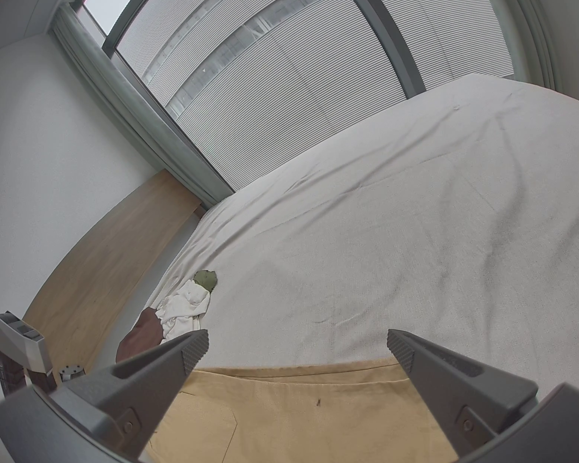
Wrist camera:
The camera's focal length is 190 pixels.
Operator: Depth order question: does the spot at (370, 69) come after the spot at (271, 305) going away from the camera? Answer yes or no.
Robot: Yes.
Operator: What's the range from the camera to the spot at (339, 366)? (Unit: cm)
Robot: 19.2 centimeters.
Operator: Say whether the spot at (442, 338) is located less than 30 centimeters from the camera that shot this. Answer yes or no.
Robot: Yes.
Operator: Let me know whether the spot at (192, 197) is farther from the camera than 70 centimeters. Answer yes or no.
Robot: Yes.
Operator: how far away is the spot at (198, 211) from the camera in this shot
(Unit: cm)
Robot: 143.7 centimeters.
Operator: Say the depth of the spot at (465, 154). (Unit: cm)
Robot: 29.3 centimeters.
Operator: Measure the straight-line distance from the spot at (198, 211) to the spot at (339, 366). (Unit: cm)
Robot: 149.7 centimeters.
Operator: What's the length of the vector from the spot at (370, 69) to the spot at (442, 338)? (Unit: cm)
Robot: 123.4 centimeters.
